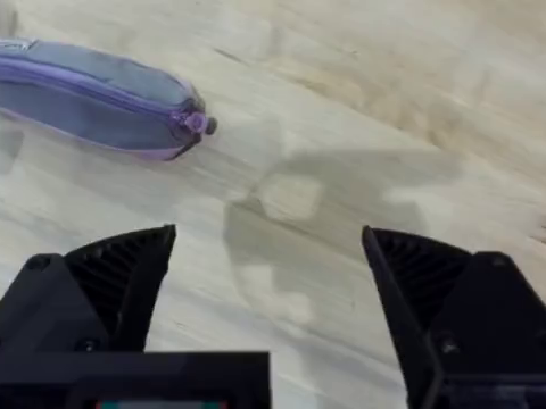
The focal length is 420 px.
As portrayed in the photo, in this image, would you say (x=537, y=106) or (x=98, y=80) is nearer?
(x=98, y=80)

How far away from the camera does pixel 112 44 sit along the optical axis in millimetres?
412

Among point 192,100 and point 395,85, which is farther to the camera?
point 395,85

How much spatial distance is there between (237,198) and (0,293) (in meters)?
0.274

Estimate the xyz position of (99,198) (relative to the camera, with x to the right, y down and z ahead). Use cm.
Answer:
(-18.0, -0.7, 42.8)

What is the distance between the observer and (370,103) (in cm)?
41.4

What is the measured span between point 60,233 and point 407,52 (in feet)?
1.305

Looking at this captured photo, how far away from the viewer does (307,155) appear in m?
0.420

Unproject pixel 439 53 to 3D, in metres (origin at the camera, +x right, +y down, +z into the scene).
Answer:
(0.162, -0.147, 0.407)

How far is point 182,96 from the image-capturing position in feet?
1.191

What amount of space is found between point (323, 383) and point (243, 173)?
23.8cm

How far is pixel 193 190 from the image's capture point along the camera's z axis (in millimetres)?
425

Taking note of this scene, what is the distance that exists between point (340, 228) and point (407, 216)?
6.9 centimetres

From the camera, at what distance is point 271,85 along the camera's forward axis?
1.356 feet

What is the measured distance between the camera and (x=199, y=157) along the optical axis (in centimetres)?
42.2

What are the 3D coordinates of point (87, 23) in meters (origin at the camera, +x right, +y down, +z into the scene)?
(-0.186, -0.182, 0.410)

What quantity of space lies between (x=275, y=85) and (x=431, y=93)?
0.154 meters

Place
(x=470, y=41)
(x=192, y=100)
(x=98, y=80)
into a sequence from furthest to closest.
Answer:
(x=470, y=41) → (x=192, y=100) → (x=98, y=80)

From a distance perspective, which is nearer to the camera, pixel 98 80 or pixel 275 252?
pixel 98 80

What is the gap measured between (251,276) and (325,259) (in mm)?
79

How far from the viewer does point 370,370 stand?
0.441 meters

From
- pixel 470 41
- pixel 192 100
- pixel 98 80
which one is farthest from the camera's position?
pixel 470 41

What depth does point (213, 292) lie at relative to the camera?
436 millimetres
